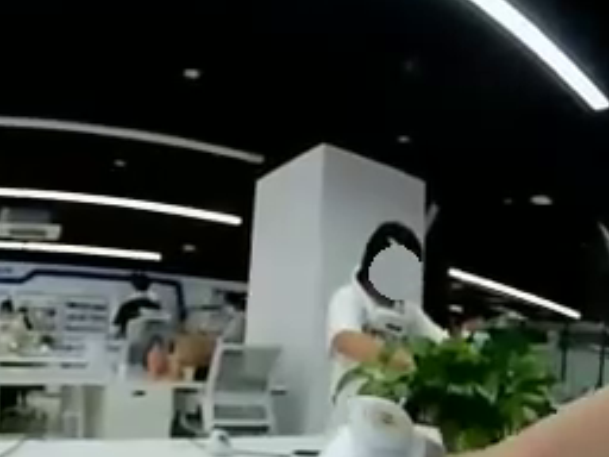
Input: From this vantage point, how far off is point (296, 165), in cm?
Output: Approximately 375.8 centimetres.
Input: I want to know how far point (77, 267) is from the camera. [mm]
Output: Point (77, 267) sits about 4342 millimetres away.
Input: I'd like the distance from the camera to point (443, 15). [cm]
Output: Roughly 229.3 centimetres.
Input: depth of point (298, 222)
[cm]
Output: About 357.8 centimetres.
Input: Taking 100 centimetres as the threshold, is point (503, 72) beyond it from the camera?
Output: yep
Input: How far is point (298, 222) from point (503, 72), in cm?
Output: Estimated: 174.7 centimetres.
